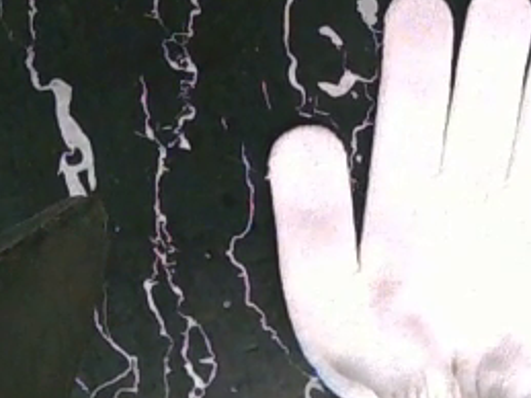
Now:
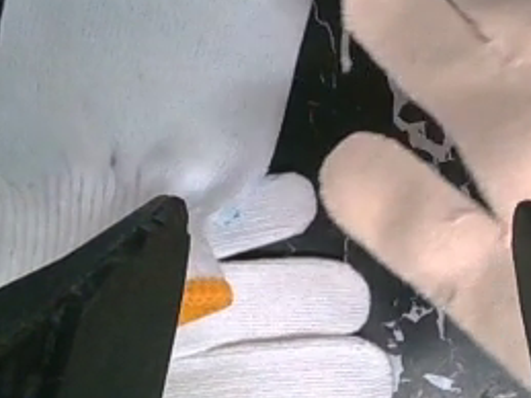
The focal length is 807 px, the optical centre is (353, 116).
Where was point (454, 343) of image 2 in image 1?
out of view
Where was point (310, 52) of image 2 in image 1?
out of view
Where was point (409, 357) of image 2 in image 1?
out of view
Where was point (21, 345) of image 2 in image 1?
on the gripper
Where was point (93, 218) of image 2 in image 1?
out of view
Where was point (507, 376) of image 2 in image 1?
out of view
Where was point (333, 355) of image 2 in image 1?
out of view
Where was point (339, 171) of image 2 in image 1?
out of view
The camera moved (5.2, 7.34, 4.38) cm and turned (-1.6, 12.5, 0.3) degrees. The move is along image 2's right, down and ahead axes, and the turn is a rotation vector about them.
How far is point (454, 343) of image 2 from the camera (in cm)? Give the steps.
Same point in image 1: out of view, so can't triangulate
Depth by eye ~ 31.2 cm
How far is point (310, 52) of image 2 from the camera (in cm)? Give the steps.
Same point in image 1: out of view, so can't triangulate
Depth by eye ~ 30.6 cm
